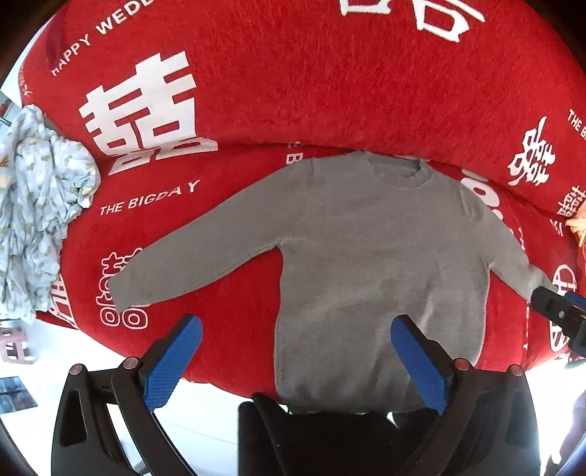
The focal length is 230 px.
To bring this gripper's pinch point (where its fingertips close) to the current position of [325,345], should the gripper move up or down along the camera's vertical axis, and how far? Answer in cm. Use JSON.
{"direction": "down", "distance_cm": 12.5}

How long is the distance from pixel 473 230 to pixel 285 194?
414 millimetres

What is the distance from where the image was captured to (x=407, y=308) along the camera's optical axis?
0.343 metres

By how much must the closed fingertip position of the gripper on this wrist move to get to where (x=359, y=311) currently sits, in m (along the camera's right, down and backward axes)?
(0.110, 0.067, -0.227)

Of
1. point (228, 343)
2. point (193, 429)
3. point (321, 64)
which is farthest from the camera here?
point (193, 429)

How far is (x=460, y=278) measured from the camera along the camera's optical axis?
0.352 meters

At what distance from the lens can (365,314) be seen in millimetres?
354

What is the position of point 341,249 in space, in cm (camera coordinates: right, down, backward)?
(8.2, -0.2, -38.7)

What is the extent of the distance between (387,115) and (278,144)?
24.1 cm

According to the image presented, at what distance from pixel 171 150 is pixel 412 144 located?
23.24 inches

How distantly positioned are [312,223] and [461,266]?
1.020ft

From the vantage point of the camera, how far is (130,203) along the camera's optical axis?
0.464 metres

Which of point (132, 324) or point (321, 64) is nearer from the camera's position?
point (321, 64)

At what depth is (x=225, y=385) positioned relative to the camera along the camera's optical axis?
36.0cm

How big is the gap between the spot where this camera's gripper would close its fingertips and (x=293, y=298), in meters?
0.252

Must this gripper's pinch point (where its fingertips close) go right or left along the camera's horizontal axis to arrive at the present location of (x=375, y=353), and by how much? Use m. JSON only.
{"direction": "right", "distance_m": 0.138}

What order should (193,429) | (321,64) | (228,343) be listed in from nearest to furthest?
(321,64) < (228,343) < (193,429)

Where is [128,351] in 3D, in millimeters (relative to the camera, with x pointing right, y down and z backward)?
(-369, 226, -370)

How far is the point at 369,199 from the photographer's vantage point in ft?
1.327

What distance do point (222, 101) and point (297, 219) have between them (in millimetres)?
276

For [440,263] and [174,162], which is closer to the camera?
[440,263]

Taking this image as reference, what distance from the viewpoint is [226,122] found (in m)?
0.390

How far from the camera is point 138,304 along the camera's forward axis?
1.268ft

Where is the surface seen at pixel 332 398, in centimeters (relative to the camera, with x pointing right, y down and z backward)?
(7.0, 26.6, -34.1)

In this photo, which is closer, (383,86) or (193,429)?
(383,86)

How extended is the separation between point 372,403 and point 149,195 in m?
0.659

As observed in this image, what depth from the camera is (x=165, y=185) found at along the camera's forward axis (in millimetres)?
461
